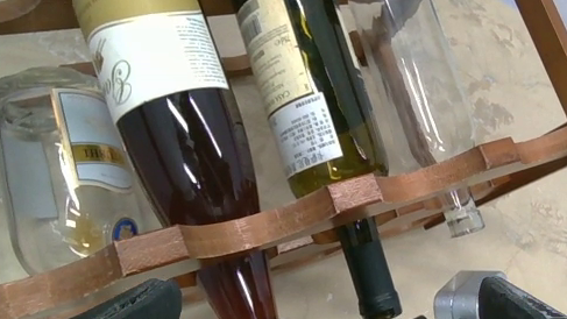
Estimate how much forward motion is left before the fingertips come level with the wine bottle @ (x=134, y=1). Measure in cm.

19.5 cm

Align with the wine bottle @ (x=134, y=1): left or right?

left

